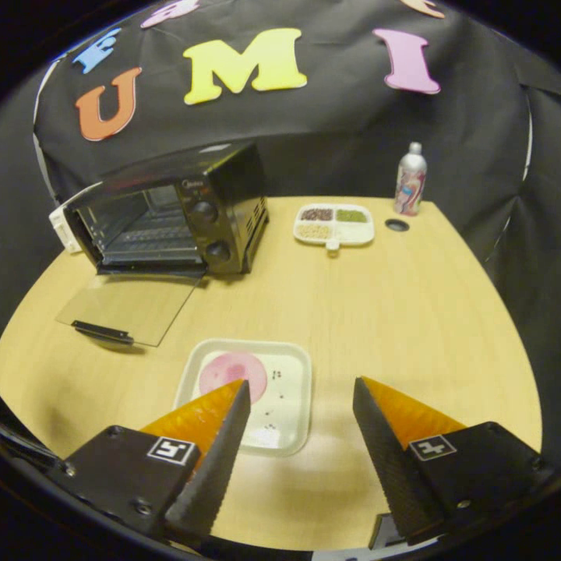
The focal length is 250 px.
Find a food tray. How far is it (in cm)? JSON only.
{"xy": [320, 216], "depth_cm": 49.9}
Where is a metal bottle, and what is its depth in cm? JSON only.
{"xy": [410, 181], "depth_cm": 45.1}
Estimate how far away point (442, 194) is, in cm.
63.0
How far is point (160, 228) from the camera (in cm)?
47.5
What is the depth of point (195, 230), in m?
0.320
